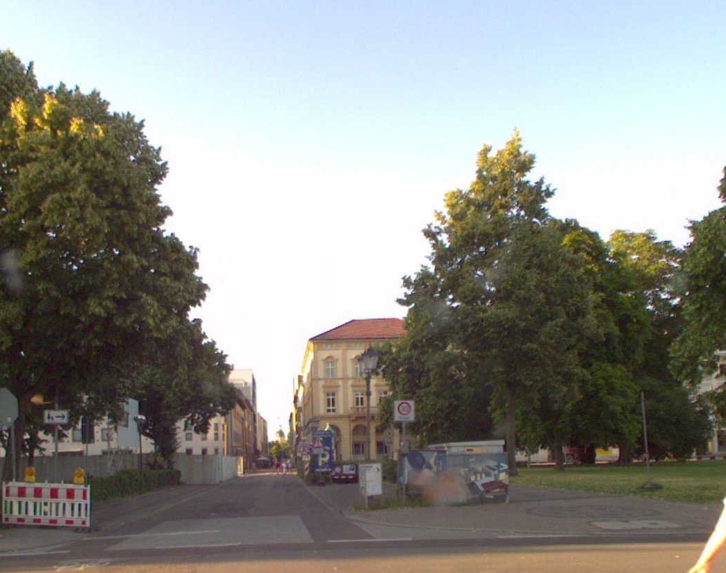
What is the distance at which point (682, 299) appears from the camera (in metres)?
21.2

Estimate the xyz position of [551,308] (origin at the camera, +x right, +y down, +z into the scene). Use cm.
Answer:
(796, 114, 3096)

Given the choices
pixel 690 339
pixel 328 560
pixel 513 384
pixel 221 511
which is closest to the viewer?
pixel 328 560

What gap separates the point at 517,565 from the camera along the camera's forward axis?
7983mm

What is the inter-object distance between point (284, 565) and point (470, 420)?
53.0m

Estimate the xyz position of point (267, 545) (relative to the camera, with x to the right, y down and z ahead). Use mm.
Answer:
(-1530, 4032, 10126)

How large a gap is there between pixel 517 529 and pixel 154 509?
13.2 meters

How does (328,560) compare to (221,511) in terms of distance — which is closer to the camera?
(328,560)

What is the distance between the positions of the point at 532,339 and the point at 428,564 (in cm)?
2467

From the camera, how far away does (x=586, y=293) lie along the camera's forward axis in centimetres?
3192

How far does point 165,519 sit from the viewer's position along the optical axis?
16.7m

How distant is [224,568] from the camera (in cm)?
791

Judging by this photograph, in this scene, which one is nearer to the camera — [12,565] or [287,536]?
[12,565]

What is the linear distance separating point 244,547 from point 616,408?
1205 inches

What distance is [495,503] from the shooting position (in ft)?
56.7

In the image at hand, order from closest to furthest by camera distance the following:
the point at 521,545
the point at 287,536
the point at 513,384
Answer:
the point at 521,545, the point at 287,536, the point at 513,384

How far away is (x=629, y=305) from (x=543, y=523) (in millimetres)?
29296

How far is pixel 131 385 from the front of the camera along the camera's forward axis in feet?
89.6

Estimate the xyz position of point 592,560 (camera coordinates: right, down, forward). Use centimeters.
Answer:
(286, 335, 829)

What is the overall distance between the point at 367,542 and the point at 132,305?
380 inches

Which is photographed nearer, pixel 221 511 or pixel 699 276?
pixel 221 511

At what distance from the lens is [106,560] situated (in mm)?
8642

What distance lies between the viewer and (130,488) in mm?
27600
